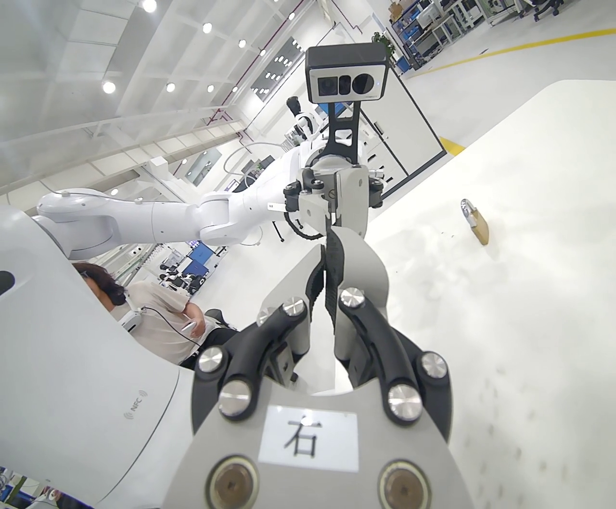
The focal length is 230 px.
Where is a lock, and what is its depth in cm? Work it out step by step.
Pixel: (474, 222)
Edge pixels: (461, 199), (488, 240)
Size in pixels = √((488 − 461)² + (240 − 199)²) = 49 px
Physical size ≈ 6.4 cm
Distance from the camera = focal length × physical size ÷ size in pixels = 230 × 6.4 ÷ 49 = 30.0 cm
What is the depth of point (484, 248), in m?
0.295
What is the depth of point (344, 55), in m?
0.173
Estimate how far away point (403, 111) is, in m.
1.861
